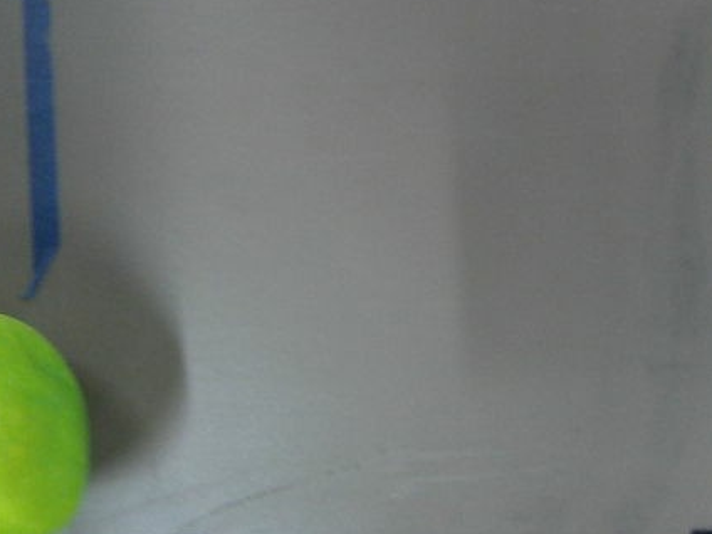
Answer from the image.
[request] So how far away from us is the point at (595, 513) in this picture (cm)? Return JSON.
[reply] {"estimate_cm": 26.4}
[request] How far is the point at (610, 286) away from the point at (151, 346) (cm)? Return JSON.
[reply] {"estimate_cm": 15.9}
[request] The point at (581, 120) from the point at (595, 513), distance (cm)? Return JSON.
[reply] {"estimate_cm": 13.4}
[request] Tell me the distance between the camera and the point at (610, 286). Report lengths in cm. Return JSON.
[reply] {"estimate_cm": 26.3}
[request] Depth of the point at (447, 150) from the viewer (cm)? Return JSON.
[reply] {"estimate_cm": 26.5}
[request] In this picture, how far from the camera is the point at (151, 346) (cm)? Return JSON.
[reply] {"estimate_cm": 27.3}
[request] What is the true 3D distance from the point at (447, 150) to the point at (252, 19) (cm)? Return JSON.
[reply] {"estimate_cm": 8.0}
